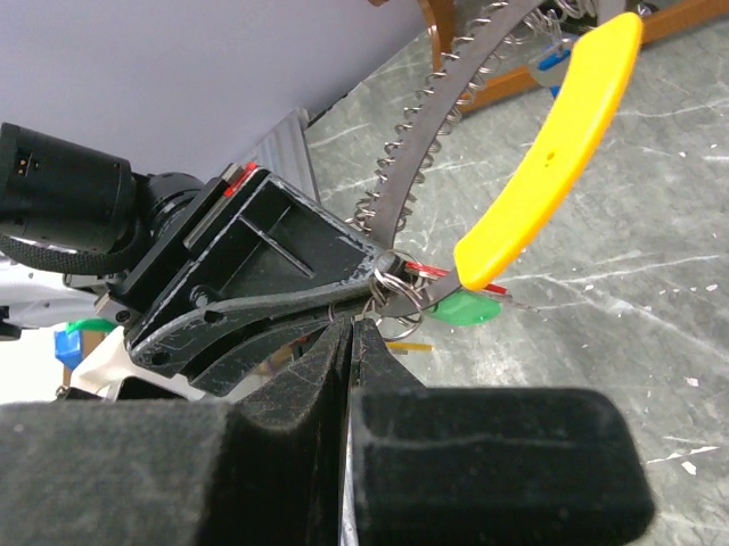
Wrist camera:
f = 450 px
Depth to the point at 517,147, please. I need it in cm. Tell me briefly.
It's about 44.0 centimetres away.

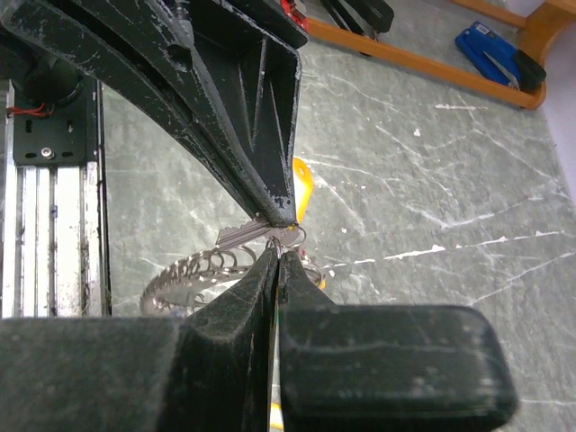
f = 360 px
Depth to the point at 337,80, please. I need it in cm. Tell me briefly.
It's about 52.6 centimetres away.

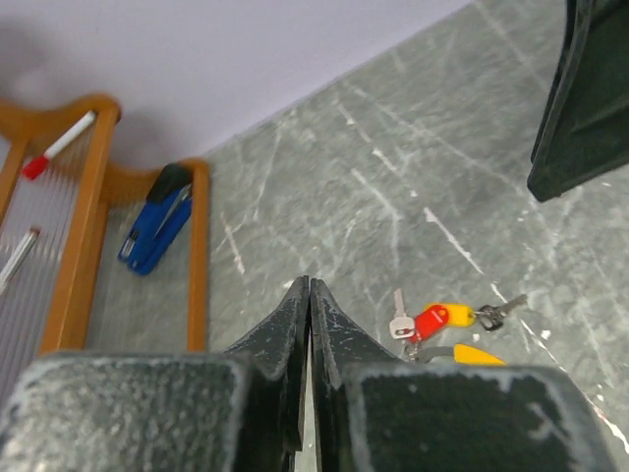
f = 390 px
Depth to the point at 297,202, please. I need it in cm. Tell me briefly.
It's about 50.2 centimetres away.

